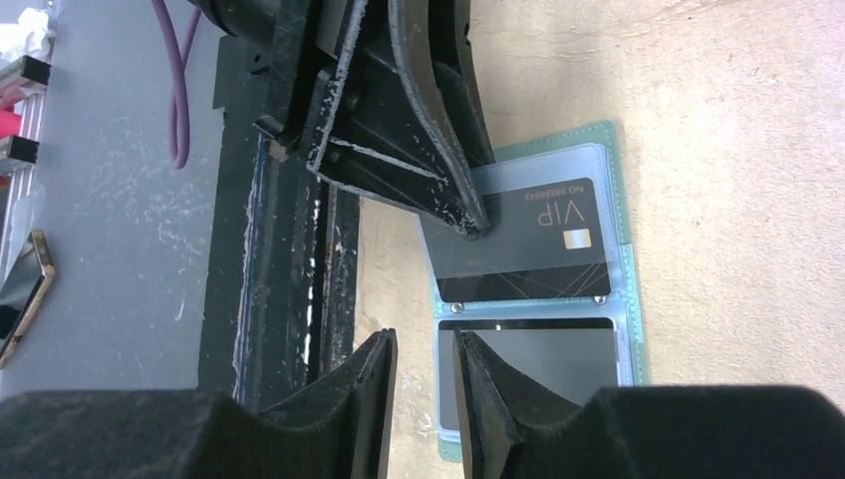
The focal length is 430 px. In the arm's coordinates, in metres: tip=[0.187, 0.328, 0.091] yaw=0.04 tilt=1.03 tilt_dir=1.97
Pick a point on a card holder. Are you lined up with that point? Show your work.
Card holder: pixel (538, 279)
Where the gripper would land if it went straight down: (505, 344)
Gap right in the picture ≈ 0.019 m
Gap up in the picture ≈ 0.030 m
Picture right, in the arm's axes = (cos(yaw), sin(yaw)) = (cos(0.04), sin(0.04)) = (0.999, 0.040)
Picture up, in the arm's axes = (-sin(yaw), cos(yaw)) = (-0.040, 0.999)
Move = gap right · picture right + gap up · picture up = 0.019 · (0.999, 0.040) + 0.030 · (-0.040, 0.999) = (0.018, 0.031) m
Goal = tip + move = (0.187, 0.328) + (0.018, 0.031) = (0.205, 0.359) m
Distance to move = √(0.018² + 0.031²) = 0.036 m
Lined up (within 0.02 m)? 0.036 ≥ 0.02, so no
